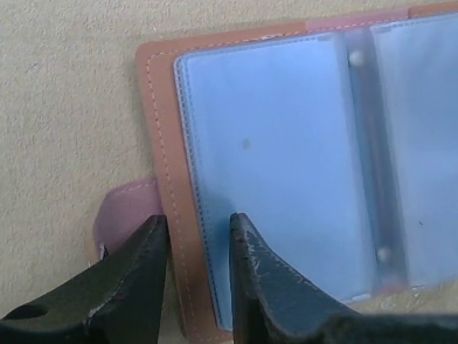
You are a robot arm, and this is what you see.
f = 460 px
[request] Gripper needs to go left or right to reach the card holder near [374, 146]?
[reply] right
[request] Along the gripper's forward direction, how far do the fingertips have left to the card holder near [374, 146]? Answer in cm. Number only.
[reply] 2.6
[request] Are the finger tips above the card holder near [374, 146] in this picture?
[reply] no
